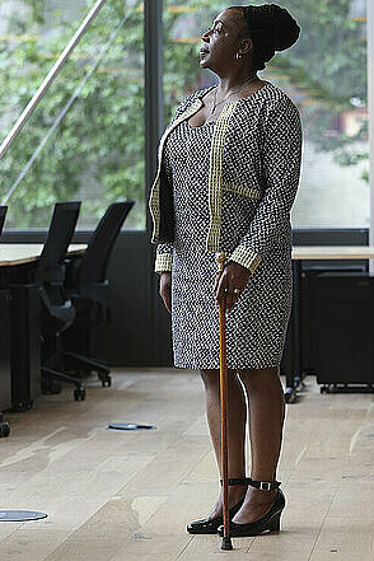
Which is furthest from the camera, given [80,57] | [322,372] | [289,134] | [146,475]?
[80,57]

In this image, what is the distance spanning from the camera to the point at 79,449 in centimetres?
812

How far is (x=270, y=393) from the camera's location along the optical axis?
5825 millimetres

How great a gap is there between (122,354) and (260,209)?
22.0ft

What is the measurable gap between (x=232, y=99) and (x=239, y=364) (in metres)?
0.82

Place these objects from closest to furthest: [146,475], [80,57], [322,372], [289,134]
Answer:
[289,134] → [146,475] → [322,372] → [80,57]

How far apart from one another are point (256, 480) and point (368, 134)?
6398 millimetres

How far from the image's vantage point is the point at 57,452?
804 cm

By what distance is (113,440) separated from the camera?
8421 mm

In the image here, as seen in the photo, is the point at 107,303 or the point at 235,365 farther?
the point at 107,303

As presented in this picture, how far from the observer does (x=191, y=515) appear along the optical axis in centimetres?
629

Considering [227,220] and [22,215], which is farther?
[22,215]

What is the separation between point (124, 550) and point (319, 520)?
80cm

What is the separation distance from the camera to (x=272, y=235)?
5603 mm

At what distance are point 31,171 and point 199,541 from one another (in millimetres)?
6924

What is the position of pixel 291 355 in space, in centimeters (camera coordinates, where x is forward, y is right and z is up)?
(1048, 59, -42)

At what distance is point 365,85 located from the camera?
40.0ft

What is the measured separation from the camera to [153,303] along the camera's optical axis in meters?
12.3

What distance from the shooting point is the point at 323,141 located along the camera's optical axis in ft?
40.0

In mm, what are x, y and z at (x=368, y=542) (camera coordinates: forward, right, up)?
(5796, 558, -807)

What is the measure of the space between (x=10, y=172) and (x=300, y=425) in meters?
4.15

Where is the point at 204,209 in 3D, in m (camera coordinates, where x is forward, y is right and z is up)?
(5.73, 0.05, 0.22)

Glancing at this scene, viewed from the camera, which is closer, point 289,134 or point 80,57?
point 289,134
